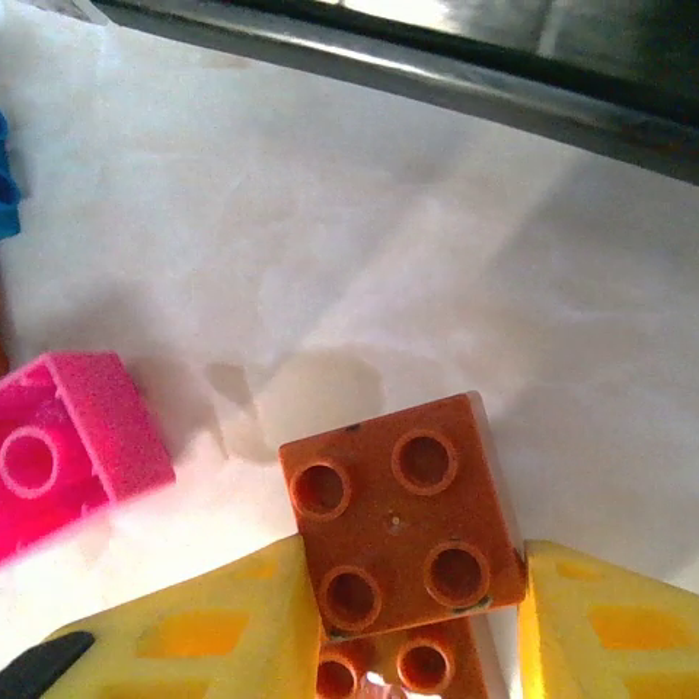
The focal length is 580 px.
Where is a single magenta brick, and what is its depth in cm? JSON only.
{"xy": [56, 453], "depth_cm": 10.7}
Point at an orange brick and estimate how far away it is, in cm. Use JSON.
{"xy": [401, 510], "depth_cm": 8.6}
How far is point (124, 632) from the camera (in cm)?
6.4
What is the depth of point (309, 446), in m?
0.09
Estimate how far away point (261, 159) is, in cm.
12.3
